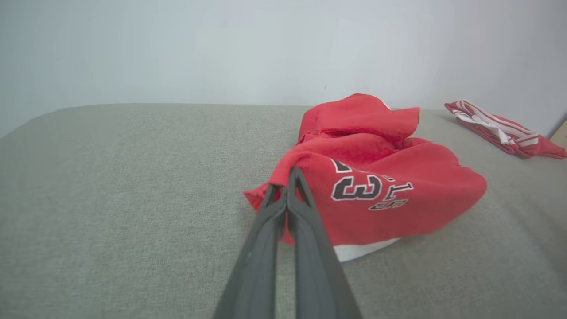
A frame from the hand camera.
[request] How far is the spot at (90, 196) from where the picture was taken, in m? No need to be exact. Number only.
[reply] 0.21
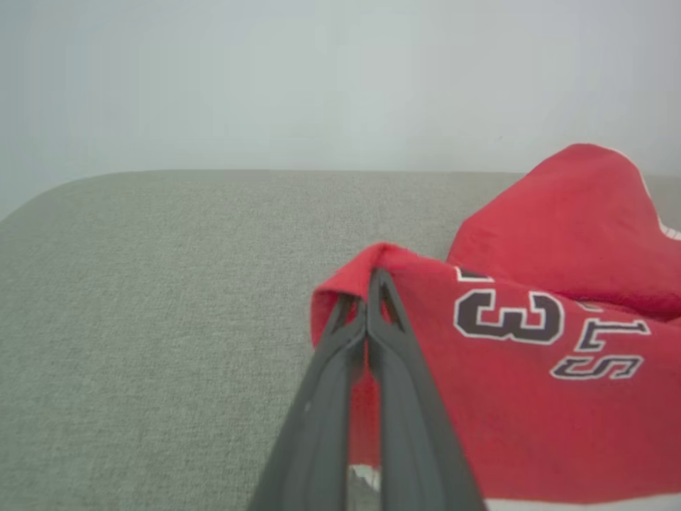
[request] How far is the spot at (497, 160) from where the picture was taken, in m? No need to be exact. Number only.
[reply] 0.58
